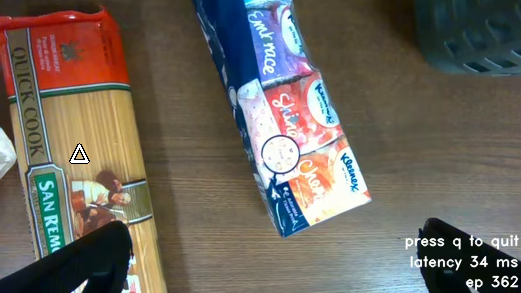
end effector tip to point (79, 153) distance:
0.187m
